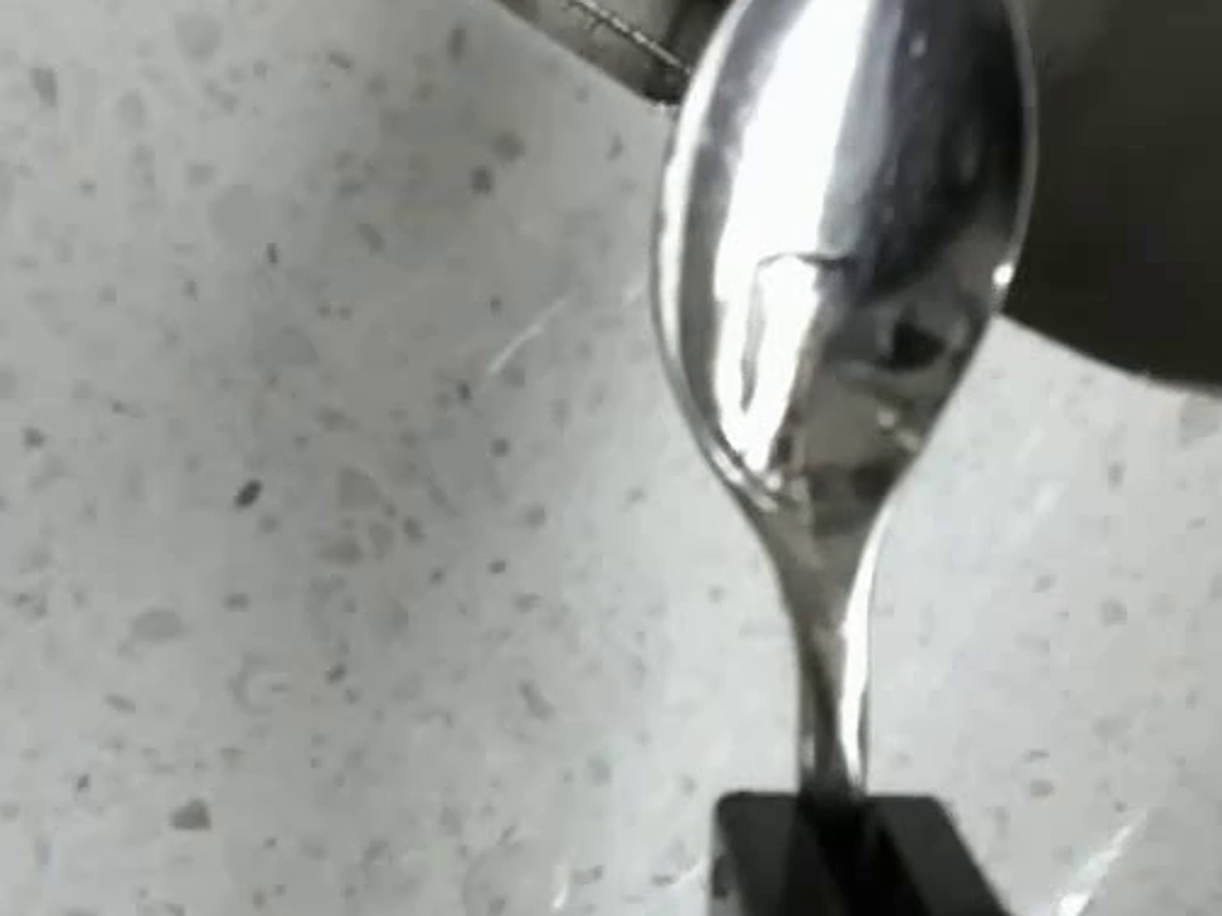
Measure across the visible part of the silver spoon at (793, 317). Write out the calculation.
Physical size ≈ 2.9 cm
Endpoints: (654, 278), (962, 366)
Size in the image = √((962 − 654)² + (366 − 278)²) = 320 px
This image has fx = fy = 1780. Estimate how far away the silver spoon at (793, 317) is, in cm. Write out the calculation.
Distance = focal length × physical size / size in the image = 1780 × 2.9 / 320 = 16.1 cm
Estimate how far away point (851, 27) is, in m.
0.151
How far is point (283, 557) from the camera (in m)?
0.182
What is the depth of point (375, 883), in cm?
19.6
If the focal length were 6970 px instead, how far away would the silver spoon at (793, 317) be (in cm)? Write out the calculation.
Distance = focal length × physical size / size in the image = 6970 × 2.9 / 320 = 63.2 cm
